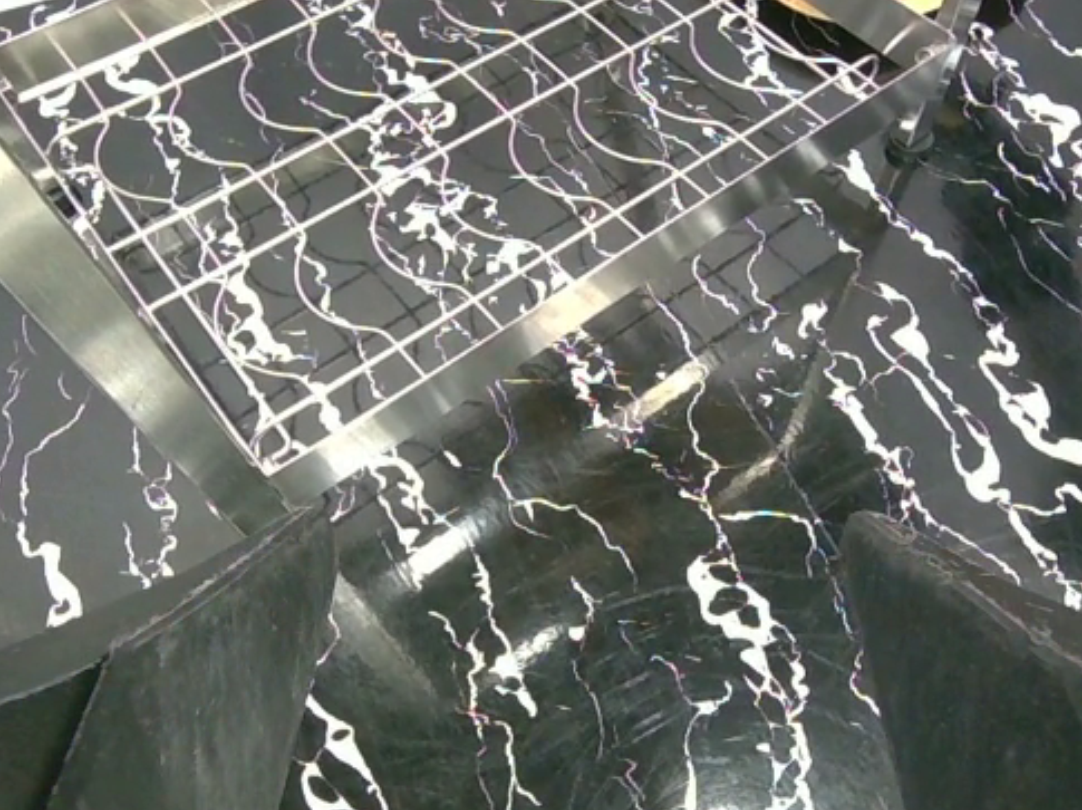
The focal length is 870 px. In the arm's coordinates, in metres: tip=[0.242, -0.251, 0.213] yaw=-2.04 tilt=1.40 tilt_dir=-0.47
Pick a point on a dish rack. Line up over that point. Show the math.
Dish rack: at (326, 172)
Where the gripper would land: (593, 756)
Error right in the picture: about -0.147 m
Error up in the picture: about 0.296 m
Picture right, in the arm's axes = (cos(yaw), sin(yaw)) = (cos(-2.04), sin(-2.04)) = (-0.452, -0.892)
Picture up, in the arm's axes = (-sin(yaw), cos(yaw)) = (0.892, -0.452)
Move = error right * picture right + error up * picture up = -0.147 * (-0.452, -0.892) + 0.296 * (0.892, -0.452) = (0.330, -0.003) m
Target = tip + move = (0.242, -0.251) + (0.330, -0.003) = (0.572, -0.254) m
Distance to move = sqrt(0.330^2 + (-0.003)^2) = 0.330 m
Lined up to begin with (within 0.02 m)? 0.330 >= 0.02, so no
